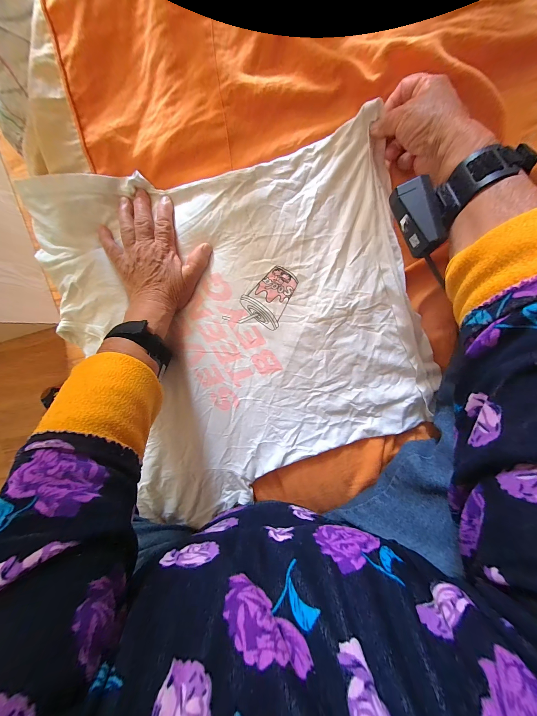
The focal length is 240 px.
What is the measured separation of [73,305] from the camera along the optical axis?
33.5 cm

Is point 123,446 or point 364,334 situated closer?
point 123,446

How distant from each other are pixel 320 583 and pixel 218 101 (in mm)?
487

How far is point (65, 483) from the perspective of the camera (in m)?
0.17

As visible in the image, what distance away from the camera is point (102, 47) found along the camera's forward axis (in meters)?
0.27

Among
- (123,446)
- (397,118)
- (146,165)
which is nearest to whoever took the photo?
(123,446)

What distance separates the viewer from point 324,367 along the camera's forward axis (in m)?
0.34

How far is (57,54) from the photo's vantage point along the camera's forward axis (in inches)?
10.42

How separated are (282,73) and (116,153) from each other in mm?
225

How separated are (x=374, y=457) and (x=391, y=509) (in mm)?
70

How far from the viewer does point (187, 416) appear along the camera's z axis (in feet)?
1.17

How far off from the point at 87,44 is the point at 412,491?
629mm

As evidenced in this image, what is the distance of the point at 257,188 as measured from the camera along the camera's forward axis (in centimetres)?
31.1

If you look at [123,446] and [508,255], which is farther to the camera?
[123,446]

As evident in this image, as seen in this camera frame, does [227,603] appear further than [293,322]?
No

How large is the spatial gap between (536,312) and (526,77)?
0.39 meters

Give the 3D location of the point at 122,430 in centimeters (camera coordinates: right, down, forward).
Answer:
(-13.1, 6.5, 21.6)

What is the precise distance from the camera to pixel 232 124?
0.964ft

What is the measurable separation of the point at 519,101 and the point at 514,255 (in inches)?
13.40

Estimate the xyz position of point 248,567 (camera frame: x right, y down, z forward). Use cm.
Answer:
(-1.6, 16.7, 19.2)

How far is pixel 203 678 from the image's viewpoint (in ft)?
0.41

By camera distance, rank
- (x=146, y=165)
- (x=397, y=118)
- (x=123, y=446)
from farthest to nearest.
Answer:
(x=146, y=165)
(x=397, y=118)
(x=123, y=446)

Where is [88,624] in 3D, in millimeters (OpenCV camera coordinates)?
(-101, 149, 136)
